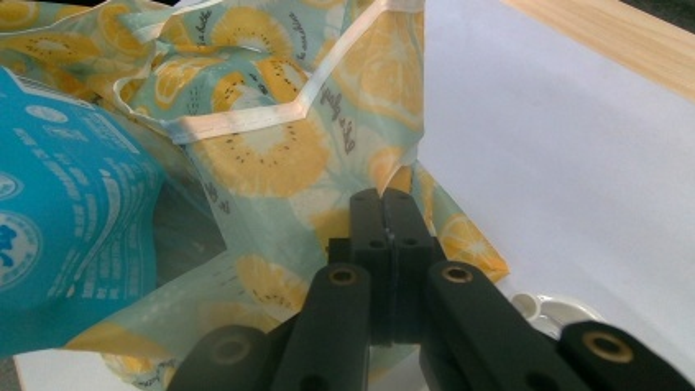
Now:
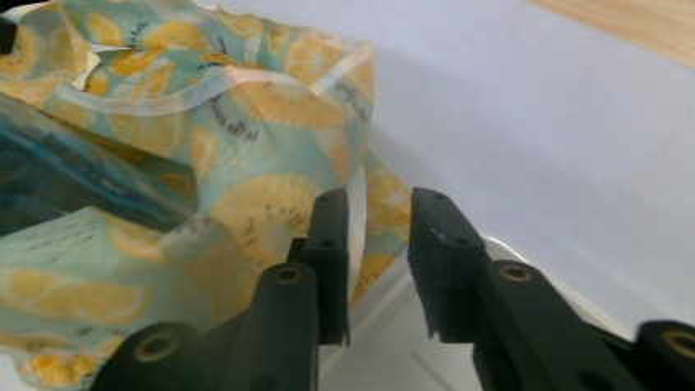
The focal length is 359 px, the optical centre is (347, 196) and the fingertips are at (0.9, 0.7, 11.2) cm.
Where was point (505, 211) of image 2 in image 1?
[586, 275]
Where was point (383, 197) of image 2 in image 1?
[465, 245]
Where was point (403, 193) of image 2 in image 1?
[484, 243]
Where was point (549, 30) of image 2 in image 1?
[639, 95]
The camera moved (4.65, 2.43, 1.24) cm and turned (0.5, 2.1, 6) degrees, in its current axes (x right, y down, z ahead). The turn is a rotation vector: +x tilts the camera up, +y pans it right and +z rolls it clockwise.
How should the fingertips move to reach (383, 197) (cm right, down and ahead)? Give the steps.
In image 1: (465, 245)
Lens distortion: small
With the camera's turn undone = (465, 245) rotated by (-0.5, -2.1, -6) degrees = (455, 236)
Parallax in x = 455 − 383 = 72 px
Pixels from centre = 455 − 347 = 108 px
Depth = (focal length × move right − pixels from centre × move ahead) / parallax = (359 × 4.65 − 108 × 1.24) / 72 = (1669.35 − 133.92) / 72 = 1535.43 / 72 = 21.3 cm
Right of the camera = (x − centre x) × depth / focal length = (383 − 347) × 21.3 / 359 = 2.1 cm
Down from the camera = (y − centre y) × depth / focal length = (197 − 196) × 21.3 / 359 = 0.1 cm
From the fingertips = (right, down, depth) − fingertips = (2.1, 0.1, 21.3) − (0.9, 0.7, 11.2) = (1.2, -0.6, 10.1) cm
Would the fingertips close on that exact spot? no
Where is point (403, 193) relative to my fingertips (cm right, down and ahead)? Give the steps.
In image 1: (484, 243)
Lens distortion: small
With the camera's turn undone = (484, 243) rotated by (-0.5, -2.1, -6) degrees = (474, 232)
Parallax in x = 474 − 403 = 71 px
Pixels from centre = 474 − 347 = 127 px
Depth = (focal length × move right − pixels from centre × move ahead) / parallax = (359 × 4.65 − 127 × 1.24) / 71 = (1669.35 − 157.48) / 71 = 1511.87 / 71 = 21.3 cm
Right of the camera = (x − centre x) × depth / focal length = (403 − 347) × 21.3 / 359 = 3.3 cm
Down from the camera = (y − centre y) × depth / focal length = (193 − 196) × 21.3 / 359 = -0.2 cm
From the fingertips = (right, down, depth) − fingertips = (3.3, -0.2, 21.3) − (0.9, 0.7, 11.2) = (2.4, -0.9, 10.1) cm
Would the fingertips close on that exact spot? no
